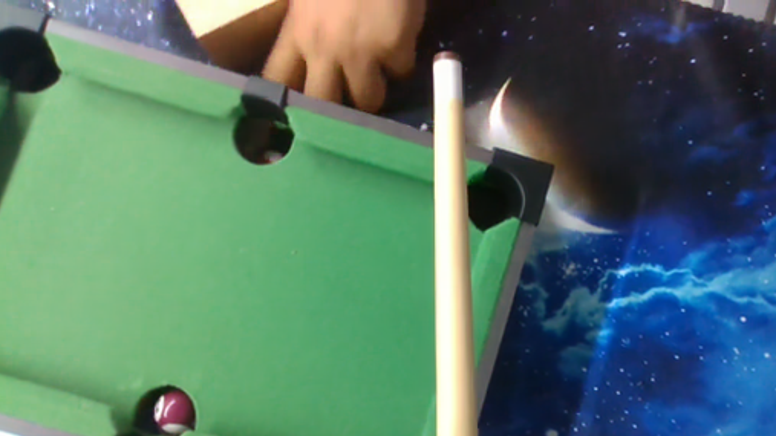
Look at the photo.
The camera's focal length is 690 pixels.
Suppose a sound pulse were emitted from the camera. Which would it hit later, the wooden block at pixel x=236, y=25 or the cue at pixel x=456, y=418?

the wooden block

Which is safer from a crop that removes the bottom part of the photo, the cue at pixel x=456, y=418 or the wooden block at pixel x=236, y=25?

the wooden block

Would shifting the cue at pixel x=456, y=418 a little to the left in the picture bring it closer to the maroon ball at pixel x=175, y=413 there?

yes

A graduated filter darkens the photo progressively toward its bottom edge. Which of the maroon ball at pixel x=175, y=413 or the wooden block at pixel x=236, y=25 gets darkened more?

the maroon ball

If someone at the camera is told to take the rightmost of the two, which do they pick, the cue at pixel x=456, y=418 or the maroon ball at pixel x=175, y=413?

the cue

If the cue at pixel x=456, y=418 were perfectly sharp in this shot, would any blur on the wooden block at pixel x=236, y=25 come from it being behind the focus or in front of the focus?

behind the focus

